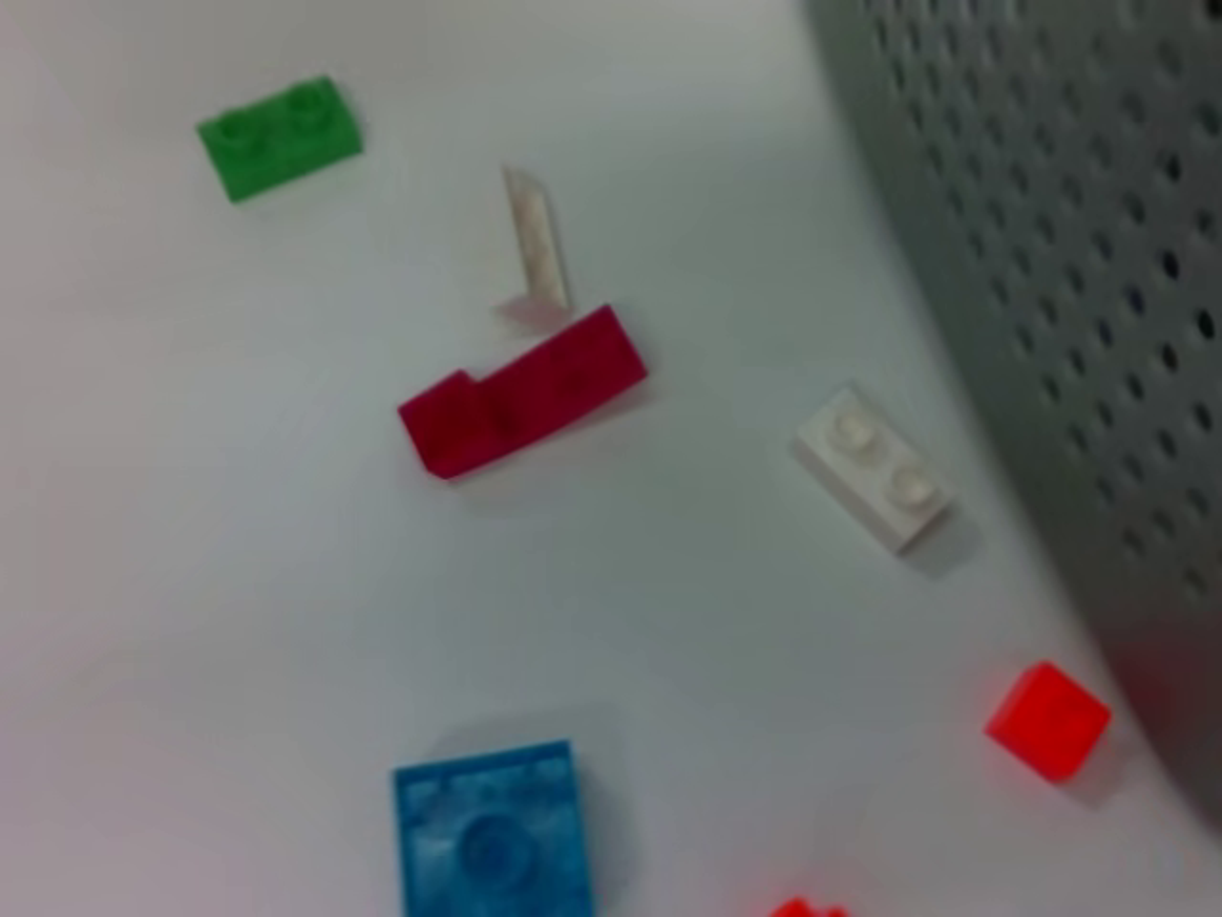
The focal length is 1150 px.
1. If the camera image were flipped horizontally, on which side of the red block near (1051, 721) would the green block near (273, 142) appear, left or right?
right
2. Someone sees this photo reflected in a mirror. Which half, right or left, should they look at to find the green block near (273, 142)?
right
